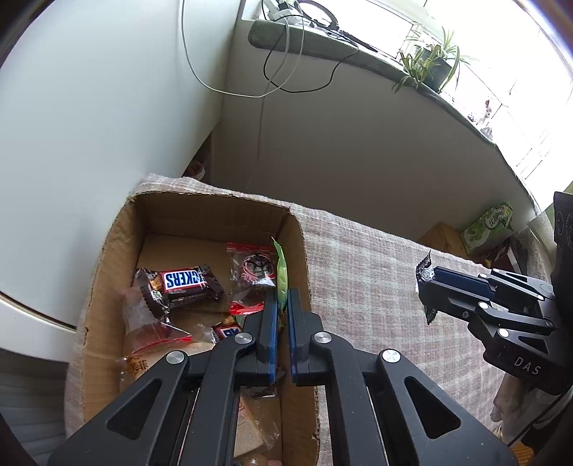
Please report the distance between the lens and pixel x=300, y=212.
0.289 meters.
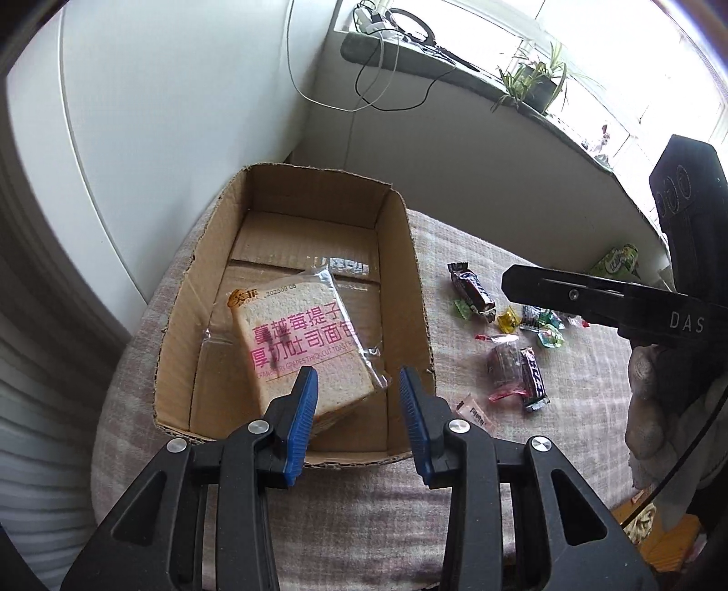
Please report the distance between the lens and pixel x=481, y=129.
0.552 meters.
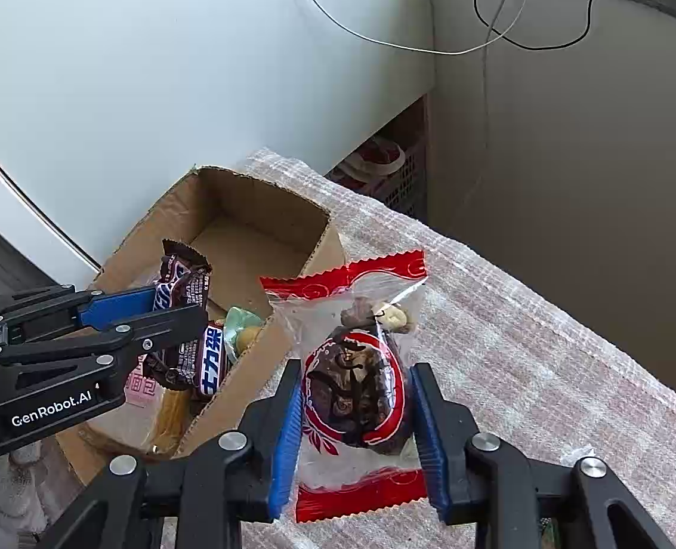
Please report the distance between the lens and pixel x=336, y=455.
0.103 meters.
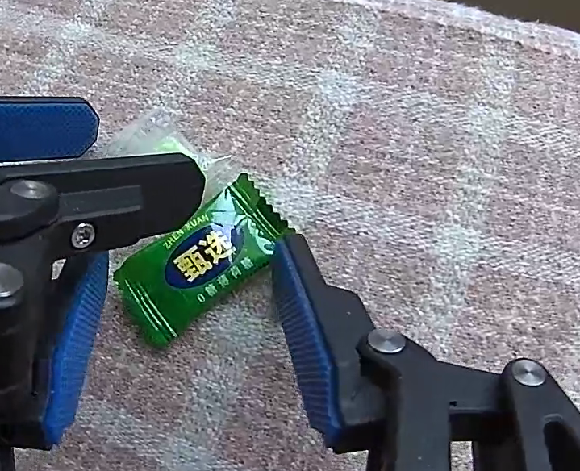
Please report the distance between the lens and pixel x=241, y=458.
0.122 meters.
